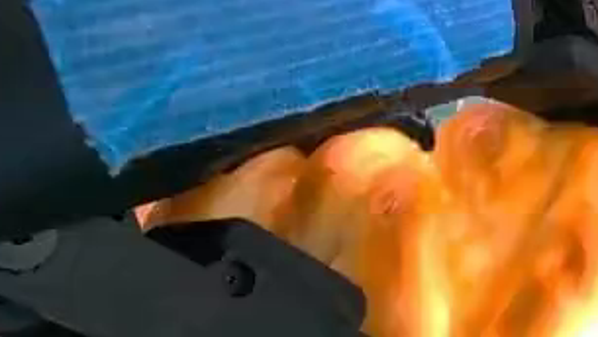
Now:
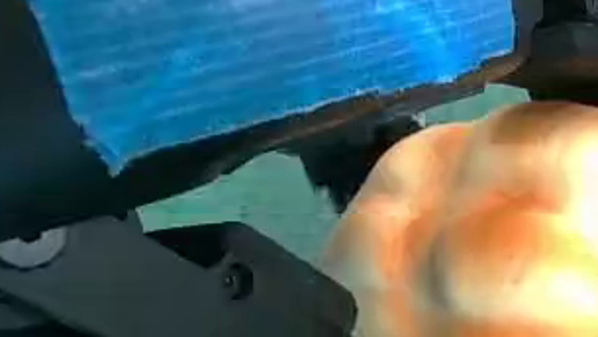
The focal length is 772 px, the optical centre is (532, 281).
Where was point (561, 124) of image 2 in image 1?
moved
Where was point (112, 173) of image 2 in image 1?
on the gripper
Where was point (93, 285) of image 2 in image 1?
on the gripper
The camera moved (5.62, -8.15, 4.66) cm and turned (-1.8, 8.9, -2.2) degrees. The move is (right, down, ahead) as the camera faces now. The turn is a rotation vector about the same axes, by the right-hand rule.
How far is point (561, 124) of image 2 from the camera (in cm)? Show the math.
Match in image 1: it moved, so can't triangulate
Depth ≈ 11.9 cm
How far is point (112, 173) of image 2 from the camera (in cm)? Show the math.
Match in image 1: it moves with the camera, so can't triangulate
Depth ≈ 5.5 cm
